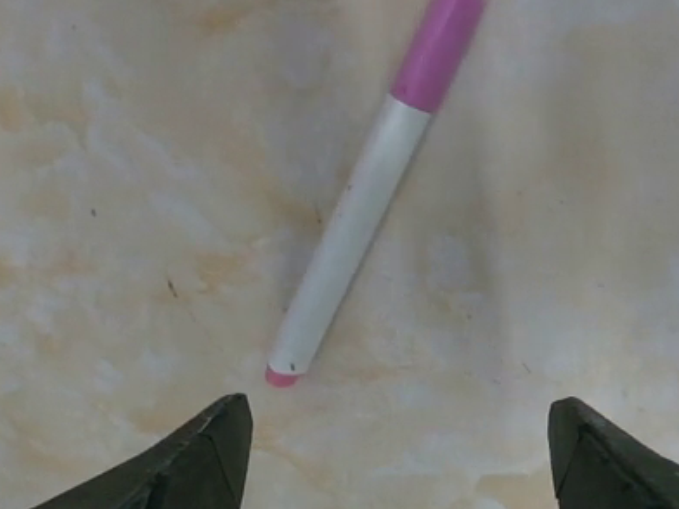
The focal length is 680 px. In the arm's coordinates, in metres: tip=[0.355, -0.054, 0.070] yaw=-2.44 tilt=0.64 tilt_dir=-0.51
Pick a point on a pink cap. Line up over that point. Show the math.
Pink cap: pixel (452, 16)
Going straight down, the gripper lands at: (452, 346)
Offset right in the picture ~ 0.001 m
Offset up in the picture ~ 0.088 m
Picture right, in the arm's axes = (cos(yaw), sin(yaw)) = (cos(-2.44), sin(-2.44)) = (-0.764, -0.645)
Picture up, in the arm's axes = (-sin(yaw), cos(yaw)) = (0.645, -0.764)
Move = offset right * picture right + offset up * picture up = 0.001 * (-0.764, -0.645) + 0.088 * (0.645, -0.764) = (0.056, -0.068) m
New position = tip + move = (0.355, -0.054) + (0.056, -0.068) = (0.411, -0.122) m
Length of the move = sqrt(0.056**2 + (-0.068)**2) = 0.088 m
Lined up before the move (within 0.02 m)? 0.088 >= 0.02, so no
